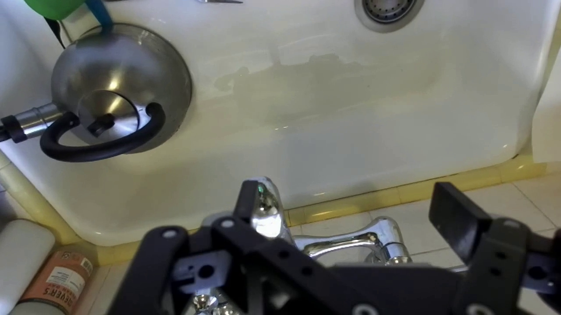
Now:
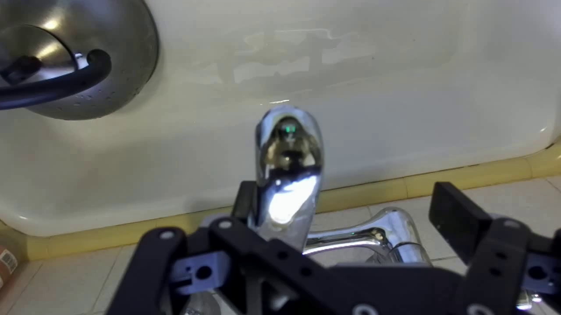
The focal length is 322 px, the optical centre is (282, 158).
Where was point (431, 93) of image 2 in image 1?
[419, 112]
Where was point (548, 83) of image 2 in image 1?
[510, 107]
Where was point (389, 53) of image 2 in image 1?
[382, 81]
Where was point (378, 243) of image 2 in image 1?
[373, 243]
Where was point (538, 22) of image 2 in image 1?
[499, 58]
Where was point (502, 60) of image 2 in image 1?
[475, 86]
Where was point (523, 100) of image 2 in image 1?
[492, 120]
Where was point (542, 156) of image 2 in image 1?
[509, 165]
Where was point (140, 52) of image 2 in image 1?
[180, 97]
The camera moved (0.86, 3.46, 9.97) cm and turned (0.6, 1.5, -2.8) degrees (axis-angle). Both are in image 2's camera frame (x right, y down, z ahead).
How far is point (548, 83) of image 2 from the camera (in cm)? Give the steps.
In image 1: (510, 107)
Lens distortion: small
With the camera's turn undone = (510, 107) rotated by (-0.6, -1.5, 2.8) degrees = (499, 122)
Disparity in x = 499 - 548 = -49 px
Pixels from centre = 499 - 282 = 217 px
Depth = (focal length * move right - pixels from centre * move ahead) / disparity = (322 * 0.86 - 217 * 9.97) / (-49) = (276.92 - 2163.49) / (-49) = -1886.57 / (-49) = 38.5 cm
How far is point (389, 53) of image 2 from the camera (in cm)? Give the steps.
In image 1: (382, 81)
Lens distortion: small
With the camera's turn undone = (382, 81) rotated by (-0.6, -1.5, 2.8) degrees = (376, 90)
Disparity in y = 90 - 53 = 37 px
Pixels from centre = 90 - 158 = -68 px
Depth = (focal length * move down - pixels from centre * move ahead) / disparity = (322 * 3.46 - (-68) * 9.97) / 37 = (1114.12 - (-677.96)) / 37 = 1792.08 / 37 = 48.4 cm
